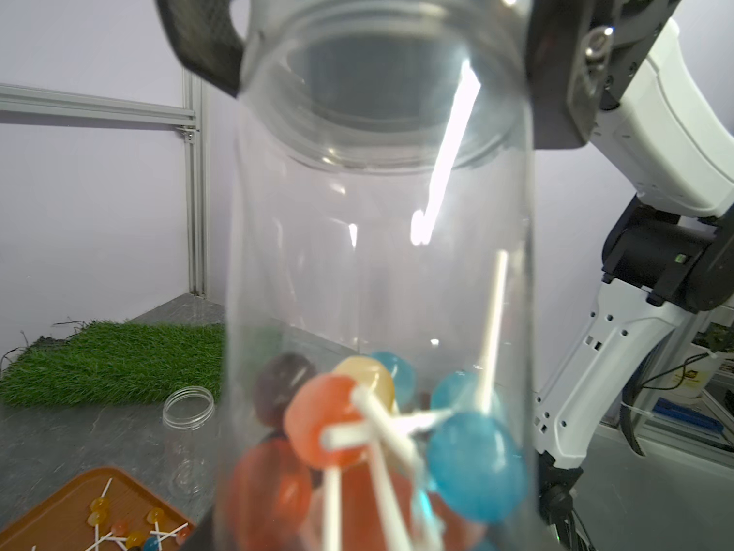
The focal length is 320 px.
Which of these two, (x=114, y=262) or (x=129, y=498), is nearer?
(x=129, y=498)

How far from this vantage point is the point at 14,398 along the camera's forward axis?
0.45 meters

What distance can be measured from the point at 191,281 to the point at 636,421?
1034mm

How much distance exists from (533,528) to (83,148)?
29.22 inches

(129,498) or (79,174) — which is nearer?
(129,498)

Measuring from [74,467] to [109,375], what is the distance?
0.389ft

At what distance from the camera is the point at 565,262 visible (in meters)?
0.65

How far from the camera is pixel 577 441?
13.44 inches

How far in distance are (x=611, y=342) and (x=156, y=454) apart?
555mm

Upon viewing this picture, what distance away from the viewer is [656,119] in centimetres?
22.3

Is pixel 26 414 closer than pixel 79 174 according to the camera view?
Yes

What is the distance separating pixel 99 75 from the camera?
0.53 metres

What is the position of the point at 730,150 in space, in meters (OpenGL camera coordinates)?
(0.282, 0.091, -0.257)

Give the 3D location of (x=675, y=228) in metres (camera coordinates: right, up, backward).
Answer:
(0.280, 0.040, -0.302)

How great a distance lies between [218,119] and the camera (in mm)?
731

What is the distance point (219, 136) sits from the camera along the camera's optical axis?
2.435ft

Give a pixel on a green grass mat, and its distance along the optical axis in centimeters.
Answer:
[113, 361], 50.7 centimeters

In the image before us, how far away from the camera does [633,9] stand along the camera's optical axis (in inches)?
6.78
